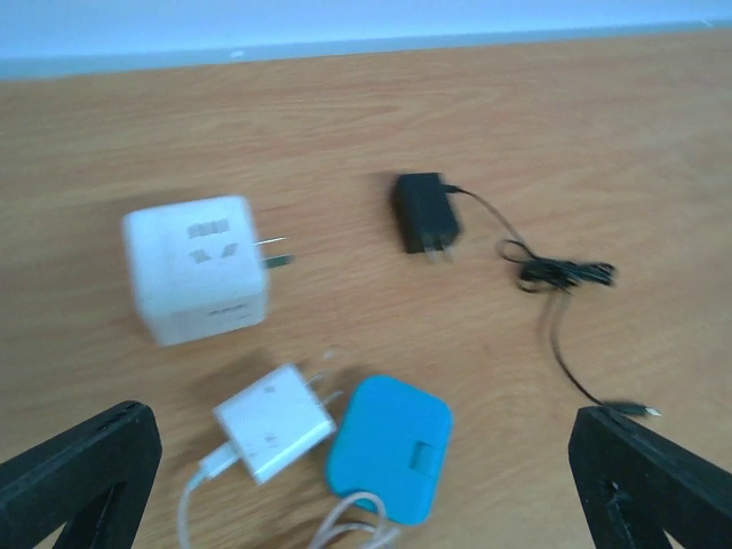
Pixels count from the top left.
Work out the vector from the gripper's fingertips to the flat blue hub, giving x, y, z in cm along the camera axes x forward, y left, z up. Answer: (13.1, -1.3, -5.5)
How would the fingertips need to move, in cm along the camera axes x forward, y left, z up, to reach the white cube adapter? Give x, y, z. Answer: (11.0, 7.8, 3.5)
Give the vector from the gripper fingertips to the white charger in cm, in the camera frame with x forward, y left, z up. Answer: (11.5, 4.3, -3.8)
